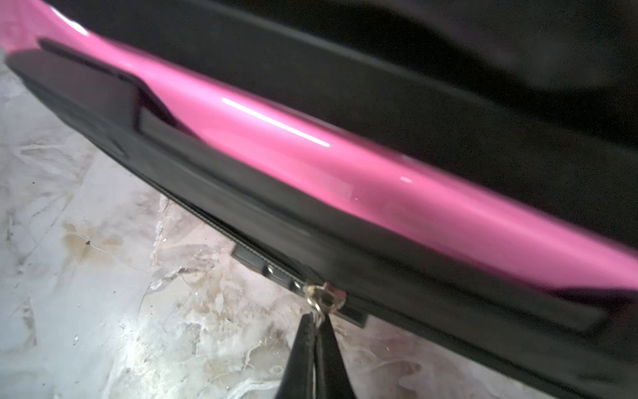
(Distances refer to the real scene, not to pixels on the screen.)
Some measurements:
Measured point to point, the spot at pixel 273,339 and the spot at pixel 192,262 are 91 mm apart.
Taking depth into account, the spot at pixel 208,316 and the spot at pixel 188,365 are 31 mm apart.
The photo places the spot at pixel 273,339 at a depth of 171 mm.
